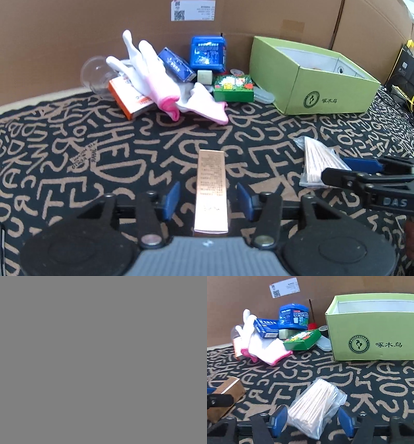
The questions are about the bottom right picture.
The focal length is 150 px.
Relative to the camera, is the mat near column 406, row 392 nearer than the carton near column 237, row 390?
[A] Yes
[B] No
[A] Yes

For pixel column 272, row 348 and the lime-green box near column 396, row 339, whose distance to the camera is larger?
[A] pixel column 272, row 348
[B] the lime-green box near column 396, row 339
[A] pixel column 272, row 348

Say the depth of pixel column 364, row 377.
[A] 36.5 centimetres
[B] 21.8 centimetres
[B] 21.8 centimetres

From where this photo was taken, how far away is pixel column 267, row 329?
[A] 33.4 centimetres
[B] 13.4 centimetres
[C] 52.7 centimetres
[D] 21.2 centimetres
[A] 33.4 centimetres

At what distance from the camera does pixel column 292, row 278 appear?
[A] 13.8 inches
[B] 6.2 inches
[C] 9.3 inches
[A] 13.8 inches

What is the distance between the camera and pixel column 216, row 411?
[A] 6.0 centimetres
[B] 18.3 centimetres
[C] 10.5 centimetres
[B] 18.3 centimetres

